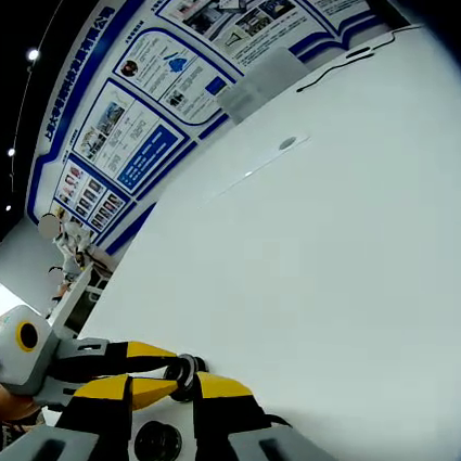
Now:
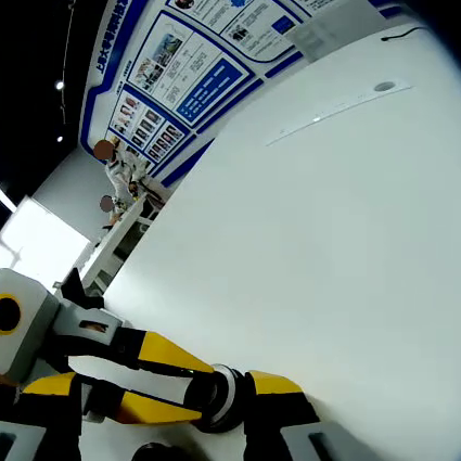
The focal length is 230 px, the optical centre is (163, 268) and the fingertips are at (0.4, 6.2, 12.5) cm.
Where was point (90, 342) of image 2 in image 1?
[90, 357]
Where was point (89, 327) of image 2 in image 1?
[86, 348]
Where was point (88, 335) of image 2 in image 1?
[87, 353]
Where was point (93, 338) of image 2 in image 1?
[92, 354]
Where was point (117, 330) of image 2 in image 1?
[107, 345]
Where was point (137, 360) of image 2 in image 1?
[126, 359]
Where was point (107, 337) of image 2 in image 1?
[102, 351]
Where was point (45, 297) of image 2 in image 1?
[51, 329]
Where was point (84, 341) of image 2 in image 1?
[84, 357]
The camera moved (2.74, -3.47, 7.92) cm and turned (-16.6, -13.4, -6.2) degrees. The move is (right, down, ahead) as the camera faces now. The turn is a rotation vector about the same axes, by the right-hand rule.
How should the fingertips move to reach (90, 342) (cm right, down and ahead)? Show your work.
Match in image 1: (90, 357)
Lens distortion: large, but it has little effect on this depth
Corrected for the turn = (90, 357) rotated by (16.6, 13.4, 6.2) degrees = (144, 279)
Shift in y = 279 - 342 = -63 px
Pixels from centre = 279 - 268 = 11 px
Depth = (focal length * move down - pixels from centre * move ahead) / shift = (230 * (-3.47) - 11 * 7.92) / (-63) = (-798.1 - 87.12) / (-63) = -885.22 / (-63) = 14.1 cm
Right of the camera ~ -4.7 cm
Down from the camera ~ 4.8 cm
From the fingertips = (right, down, depth) - fingertips = (-4.7, 4.8, 14.1) - (0.4, 6.2, 12.5) = (-5.1, -1.4, 1.6) cm
Between the fingers? no
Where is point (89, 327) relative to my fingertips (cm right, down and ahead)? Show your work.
Match in image 1: (86, 348)
Lens distortion: too large to triangulate
Depth ~ 15.6 cm
Right of the camera ~ -5.3 cm
Down from the camera ~ 4.2 cm
From the fingertips = (right, down, depth) - fingertips = (-5.3, 4.2, 15.6) - (0.4, 6.2, 12.5) = (-5.7, -2.0, 3.1) cm
Between the fingers? no
